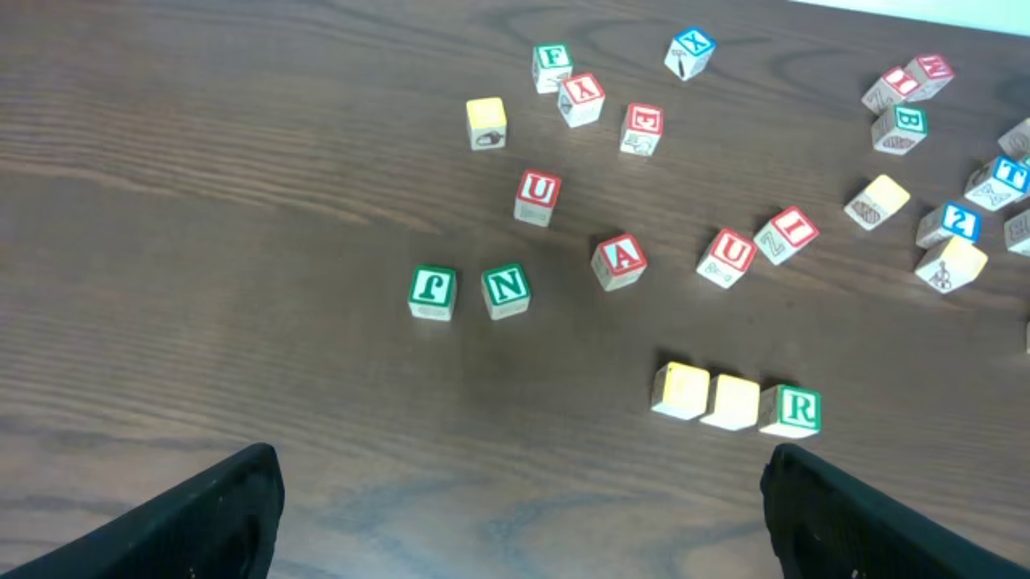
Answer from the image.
**Question:** Scanning this image left to right, as in English, would you reach the green cube at pixel (789, 402) before or after the centre?
A: after
B: before
**Answer:** A

**Question:** Is the green cube at pixel (789, 402) lost if only the left half of the frame is kept?
A: yes
B: no
**Answer:** A

**Question:** Rotate this image 180 degrees: would the green cube at pixel (789, 402) then appear lower than the green-lettered cube at pixel (435, 280)?
A: yes
B: no
**Answer:** B

